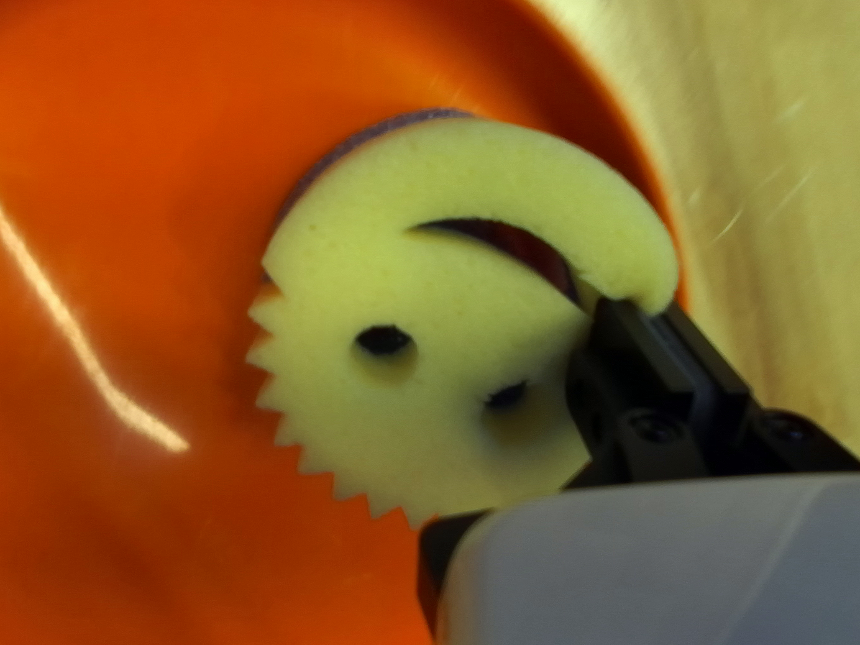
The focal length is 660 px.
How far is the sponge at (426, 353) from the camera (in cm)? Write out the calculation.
Physical span ≈ 9.8 cm
Edge pixels: (351, 496), (543, 132)
Apparent span = √((543 − 351)² + (496 − 132)²) = 412 px
Depth = focal length × physical span / apparent span = 660 × 9.8 / 412 = 15.7 cm
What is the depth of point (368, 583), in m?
0.23
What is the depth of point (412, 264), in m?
0.14
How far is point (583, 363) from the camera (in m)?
0.14
